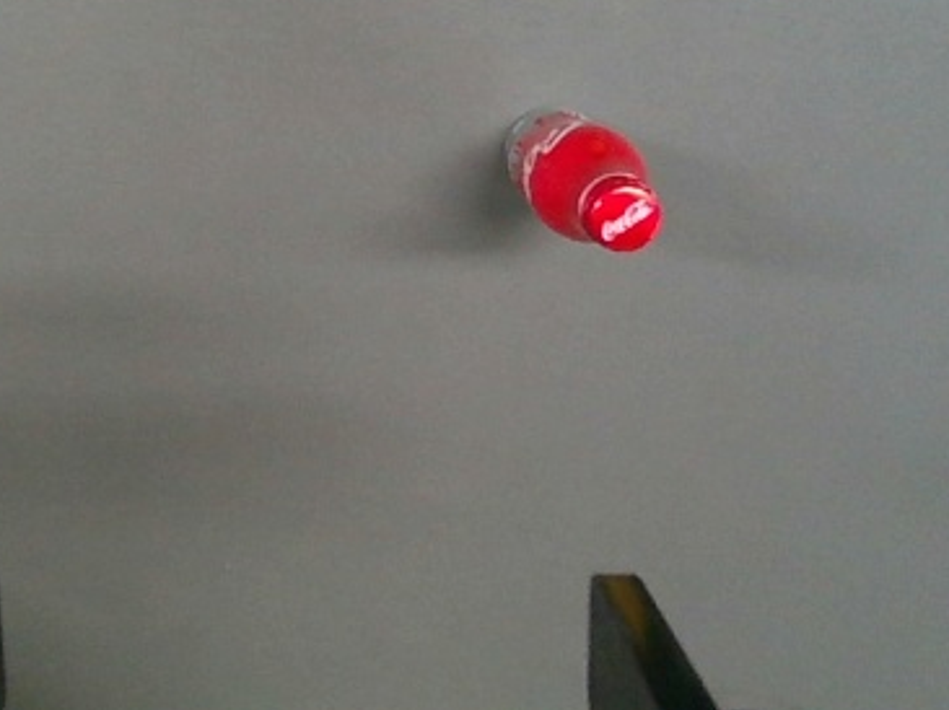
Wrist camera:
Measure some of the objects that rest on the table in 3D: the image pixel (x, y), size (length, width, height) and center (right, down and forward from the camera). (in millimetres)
red soda bottle: [584, 180]; [42, 40, 187]; [39, -89, 460] mm

